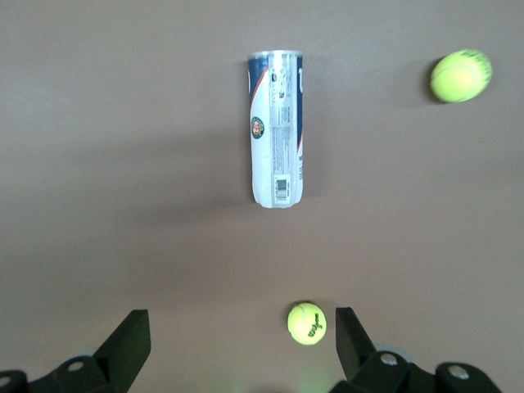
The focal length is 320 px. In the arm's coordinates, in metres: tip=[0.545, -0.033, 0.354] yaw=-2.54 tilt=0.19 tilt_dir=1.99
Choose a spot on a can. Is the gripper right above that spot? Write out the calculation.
Can: at (275, 70)
Spot straight below the gripper: (261, 176)
Gap right in the image ≈ 0.021 m
Gap up in the image ≈ 0.141 m
Image right, in the arm's axes = (cos(yaw), sin(yaw)) = (cos(-2.54), sin(-2.54)) = (-0.824, -0.566)
Image up, in the arm's axes = (-sin(yaw), cos(yaw)) = (0.566, -0.824)
Move = gap right · image right + gap up · image up = 0.021 · (-0.824, -0.566) + 0.141 · (0.566, -0.824) = (0.063, -0.128) m
Goal = tip + move = (0.545, -0.033) + (0.063, -0.128) = (0.608, -0.161) m
Length of the move = √(0.063² + (-0.128)²) = 0.143 m
Lined up (within 0.02 m)? 0.143 ≥ 0.02, so no
